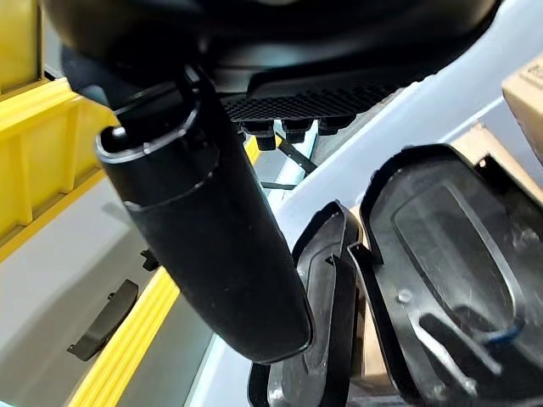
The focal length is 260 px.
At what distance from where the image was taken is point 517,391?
144 mm

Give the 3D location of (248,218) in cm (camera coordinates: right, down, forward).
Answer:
(-0.6, 0.2, 6.7)

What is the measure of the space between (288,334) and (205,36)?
0.296 feet

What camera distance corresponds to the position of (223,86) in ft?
0.197

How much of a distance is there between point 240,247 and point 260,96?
0.129ft

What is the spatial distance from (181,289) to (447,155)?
1.079 ft

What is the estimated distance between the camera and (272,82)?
0.060 m

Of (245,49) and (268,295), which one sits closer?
(245,49)

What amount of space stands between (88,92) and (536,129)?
328 mm

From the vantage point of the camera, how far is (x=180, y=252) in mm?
65

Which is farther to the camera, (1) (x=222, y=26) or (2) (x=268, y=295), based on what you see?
(2) (x=268, y=295)

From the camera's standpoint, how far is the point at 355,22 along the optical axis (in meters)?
0.047

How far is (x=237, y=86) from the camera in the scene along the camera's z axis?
0.060 metres

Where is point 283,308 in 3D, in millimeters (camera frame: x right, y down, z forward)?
(4, 32, 85)

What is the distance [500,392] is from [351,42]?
0.213m

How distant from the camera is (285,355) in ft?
0.331

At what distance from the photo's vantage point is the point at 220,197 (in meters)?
0.061

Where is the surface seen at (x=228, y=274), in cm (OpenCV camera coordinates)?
(-1.2, 1.7, 7.1)

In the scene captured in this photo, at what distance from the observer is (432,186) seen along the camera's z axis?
292 mm
